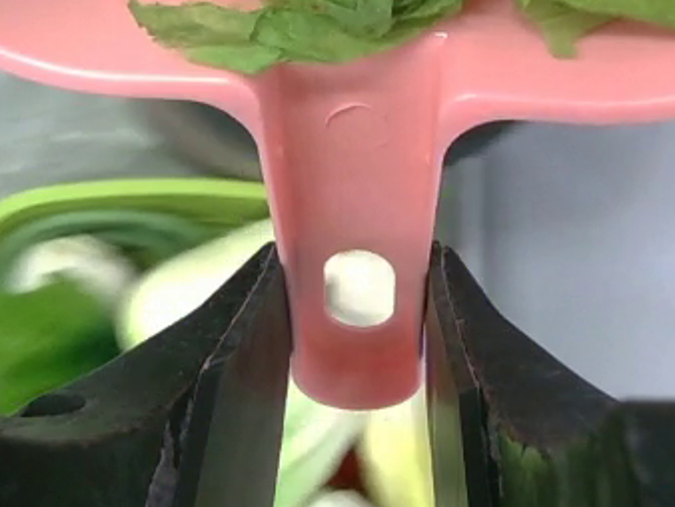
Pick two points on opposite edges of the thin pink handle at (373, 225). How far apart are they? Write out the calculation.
True span ≈ 2.6 cm
Endpoints: (275, 231), (431, 222)
Span in the image = √((431 - 275)² + (231 - 222)²) = 156 px
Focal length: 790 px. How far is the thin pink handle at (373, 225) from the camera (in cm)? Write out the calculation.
Distance from the camera = focal length · true span / span in the image = 790 · 2.6 / 156 = 13.2 cm
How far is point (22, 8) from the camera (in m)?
0.104
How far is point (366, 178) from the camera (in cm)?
12.9
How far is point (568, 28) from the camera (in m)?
0.109
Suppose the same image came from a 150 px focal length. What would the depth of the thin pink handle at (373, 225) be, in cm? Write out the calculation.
Distance from the camera = focal length · true span / span in the image = 150 · 2.6 / 156 = 2.5 cm
